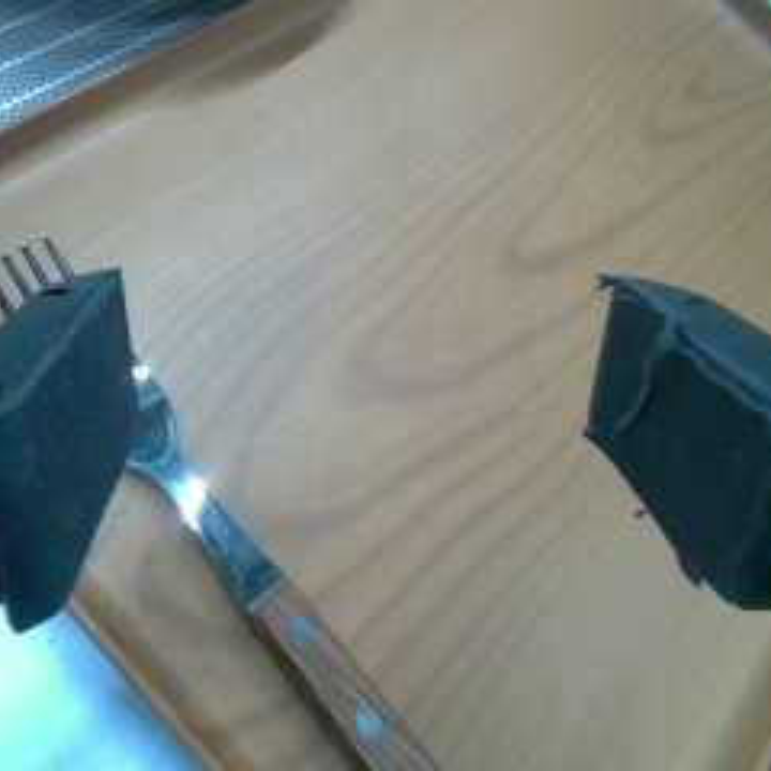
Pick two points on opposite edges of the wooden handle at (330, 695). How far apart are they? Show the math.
True size ≈ 1.6 cm
Edge pixels: (311, 710), (362, 671)
Apparent size = √((362 − 311)² + (710 − 671)²) = 64 px
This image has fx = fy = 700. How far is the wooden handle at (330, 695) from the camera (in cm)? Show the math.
Depth = focal length × true size ÷ apparent size = 700 × 1.6 ÷ 64 = 17.5 cm
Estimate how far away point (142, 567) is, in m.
0.169
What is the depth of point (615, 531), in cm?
20.8
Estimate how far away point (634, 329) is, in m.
0.102
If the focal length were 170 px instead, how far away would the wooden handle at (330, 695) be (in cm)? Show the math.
Depth = focal length × true size ÷ apparent size = 170 × 1.6 ÷ 64 = 4.2 cm
